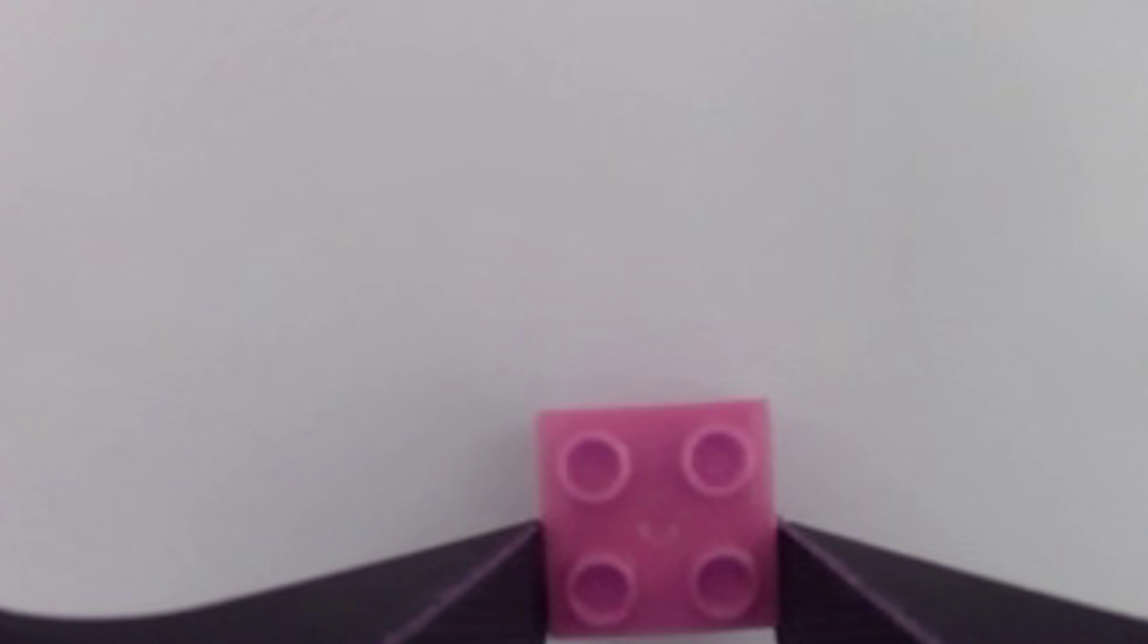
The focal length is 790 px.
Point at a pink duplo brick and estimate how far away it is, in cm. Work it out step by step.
Location: (659, 512)
Opposite edges: (652, 406), (664, 633)
Apparent size = sqrt((664 - 652)^2 + (633 - 406)^2) = 227 px
Real size: about 3.1 cm
Distance from the camera = focal length * real size / apparent size = 790 * 3.1 / 227 = 10.8 cm
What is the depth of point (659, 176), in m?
0.13
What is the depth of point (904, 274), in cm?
12.6
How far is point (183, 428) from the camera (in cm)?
12.3
